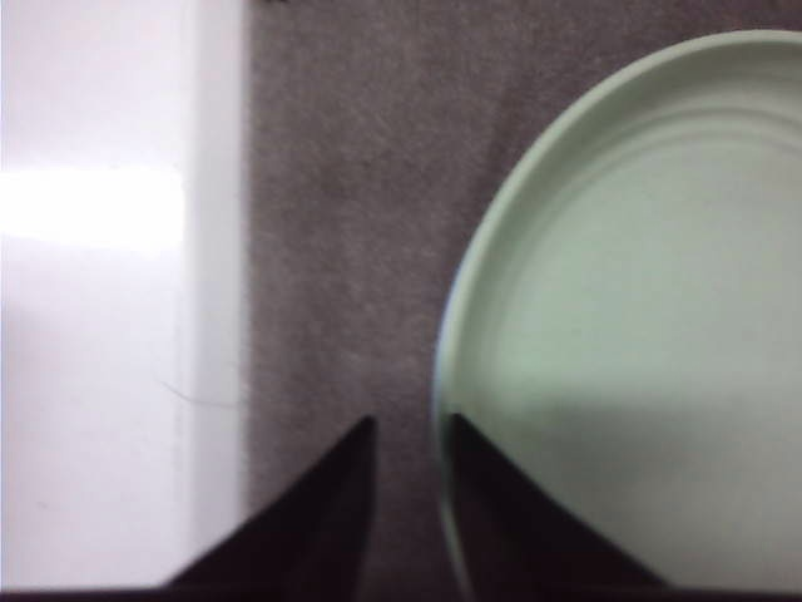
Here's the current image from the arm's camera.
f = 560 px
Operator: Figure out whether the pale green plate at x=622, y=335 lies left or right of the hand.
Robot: Right
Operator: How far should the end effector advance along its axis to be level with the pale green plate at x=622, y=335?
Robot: 5.5 centimeters
